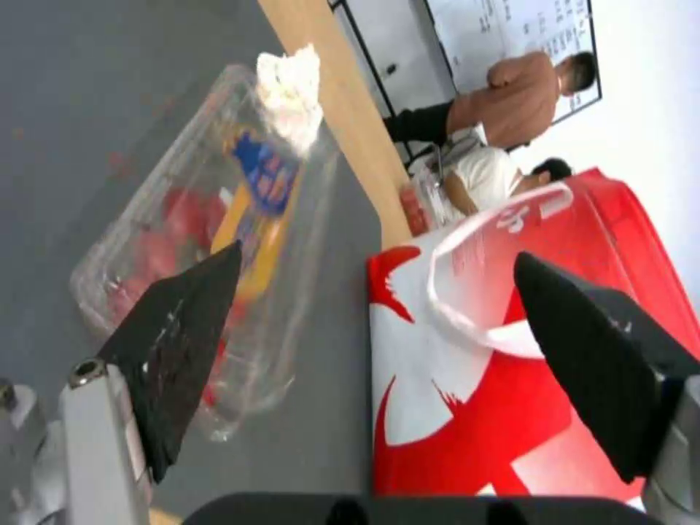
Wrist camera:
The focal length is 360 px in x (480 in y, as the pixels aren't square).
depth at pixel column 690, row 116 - 254 cm.
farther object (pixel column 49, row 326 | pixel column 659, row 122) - Pixel column 659, row 122.
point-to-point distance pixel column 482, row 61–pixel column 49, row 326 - 314 cm.
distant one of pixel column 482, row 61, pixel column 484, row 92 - Pixel column 482, row 61.
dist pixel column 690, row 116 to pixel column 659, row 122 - 18 cm.
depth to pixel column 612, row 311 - 9 cm.
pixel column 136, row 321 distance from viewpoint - 8 cm.
